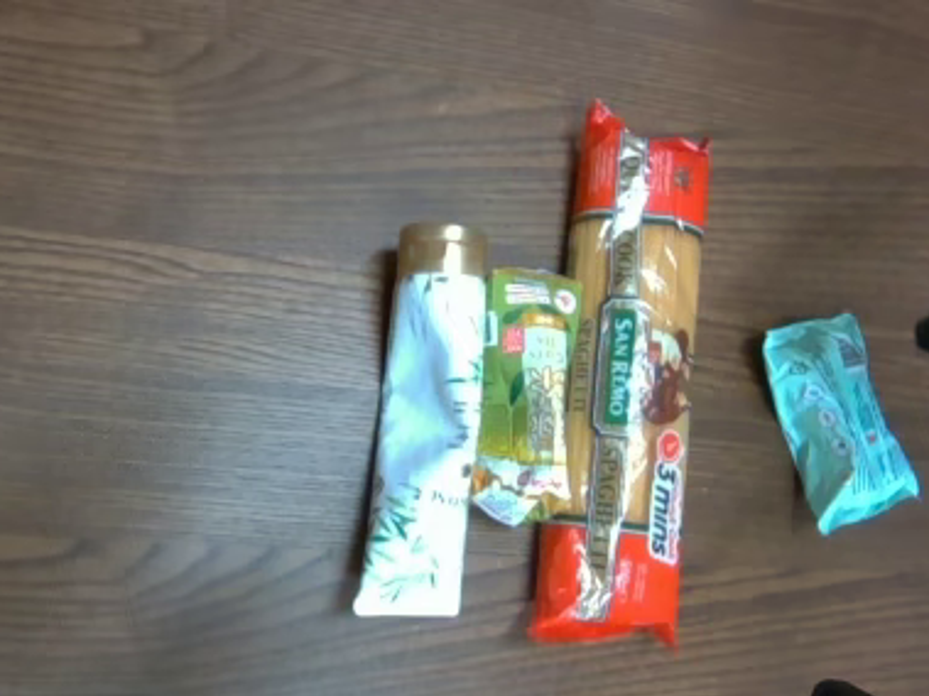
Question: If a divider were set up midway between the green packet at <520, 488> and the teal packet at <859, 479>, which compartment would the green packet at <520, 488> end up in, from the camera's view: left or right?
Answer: left

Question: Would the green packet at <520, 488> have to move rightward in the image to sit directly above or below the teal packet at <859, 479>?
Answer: yes

